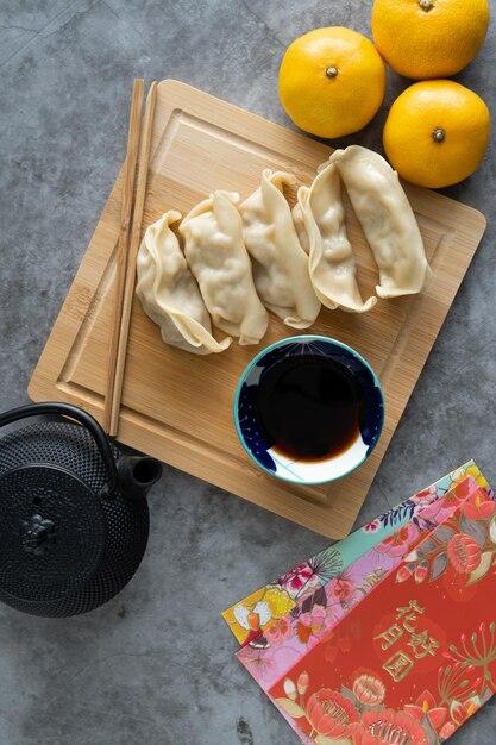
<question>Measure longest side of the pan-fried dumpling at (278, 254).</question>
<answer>0.100 m</answer>
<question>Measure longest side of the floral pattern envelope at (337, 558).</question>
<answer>0.193 m</answer>
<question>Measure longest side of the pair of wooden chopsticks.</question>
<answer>0.224 m</answer>
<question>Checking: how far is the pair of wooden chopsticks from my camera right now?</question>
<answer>0.737 m</answer>
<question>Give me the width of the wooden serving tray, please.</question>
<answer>0.226 m</answer>
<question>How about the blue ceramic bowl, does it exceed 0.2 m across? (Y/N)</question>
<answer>N</answer>
